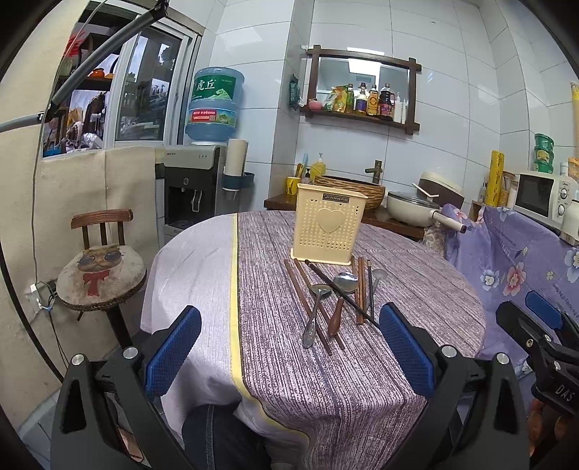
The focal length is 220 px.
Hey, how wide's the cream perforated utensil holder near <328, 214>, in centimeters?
13.1 cm
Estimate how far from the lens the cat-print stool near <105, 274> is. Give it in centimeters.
45.2 cm
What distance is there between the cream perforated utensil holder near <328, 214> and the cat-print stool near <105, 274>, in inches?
23.9 in
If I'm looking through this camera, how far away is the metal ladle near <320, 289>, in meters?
0.351 m
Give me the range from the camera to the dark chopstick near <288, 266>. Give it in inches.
17.1 in
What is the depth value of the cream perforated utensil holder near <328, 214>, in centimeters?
43.3 cm
